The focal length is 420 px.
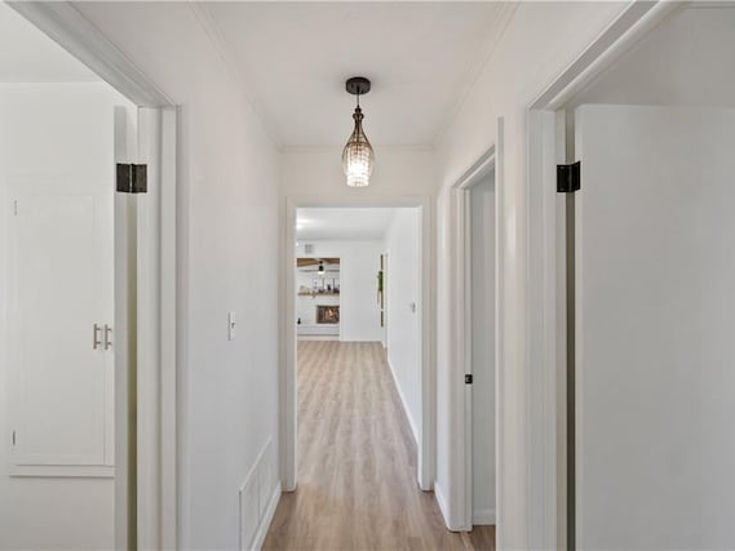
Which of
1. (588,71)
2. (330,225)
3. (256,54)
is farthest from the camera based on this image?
(330,225)

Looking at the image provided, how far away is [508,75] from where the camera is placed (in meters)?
1.51

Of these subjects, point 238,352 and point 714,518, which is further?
point 238,352

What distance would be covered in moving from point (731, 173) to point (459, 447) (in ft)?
6.19

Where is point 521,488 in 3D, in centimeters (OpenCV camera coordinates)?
(49, 69, 137)

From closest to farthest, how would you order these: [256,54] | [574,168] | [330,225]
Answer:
1. [574,168]
2. [256,54]
3. [330,225]

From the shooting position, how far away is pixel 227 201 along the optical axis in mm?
1761

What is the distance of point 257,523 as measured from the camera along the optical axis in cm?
224

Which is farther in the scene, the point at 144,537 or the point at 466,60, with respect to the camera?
the point at 466,60

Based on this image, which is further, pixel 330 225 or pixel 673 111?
pixel 330 225

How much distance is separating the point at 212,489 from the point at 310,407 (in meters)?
3.39

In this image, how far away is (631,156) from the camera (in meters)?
1.20

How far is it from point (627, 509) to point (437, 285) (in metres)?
1.79

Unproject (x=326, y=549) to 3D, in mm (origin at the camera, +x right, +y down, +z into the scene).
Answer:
(-233, 1523, 2316)

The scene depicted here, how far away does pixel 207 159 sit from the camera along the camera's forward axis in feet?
4.96

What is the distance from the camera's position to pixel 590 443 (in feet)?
3.96

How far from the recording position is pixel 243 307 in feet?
6.62

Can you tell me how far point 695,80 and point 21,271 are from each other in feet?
8.57

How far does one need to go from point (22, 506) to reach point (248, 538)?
3.42 feet

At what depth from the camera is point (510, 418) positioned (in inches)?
58.1

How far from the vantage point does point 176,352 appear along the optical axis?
130 cm

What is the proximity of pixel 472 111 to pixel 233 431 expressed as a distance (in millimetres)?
1829

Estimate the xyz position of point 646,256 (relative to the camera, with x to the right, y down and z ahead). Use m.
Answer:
(0.77, -0.05, 1.20)
